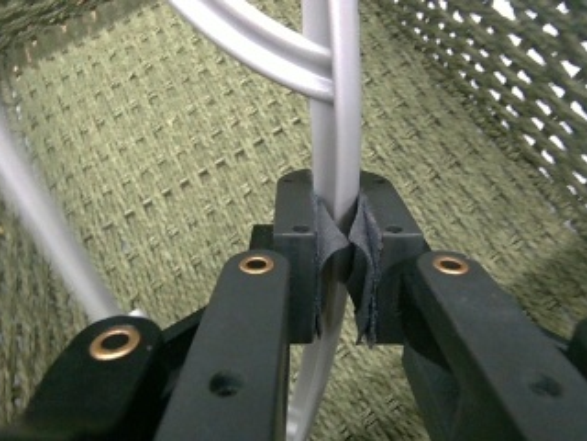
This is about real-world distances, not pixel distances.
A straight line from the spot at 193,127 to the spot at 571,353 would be 23.3 centimeters long.
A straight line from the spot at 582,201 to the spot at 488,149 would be 5.2 centimeters long.
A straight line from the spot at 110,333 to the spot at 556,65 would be 18.7 centimeters long.
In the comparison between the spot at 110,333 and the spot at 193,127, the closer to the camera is the spot at 110,333.
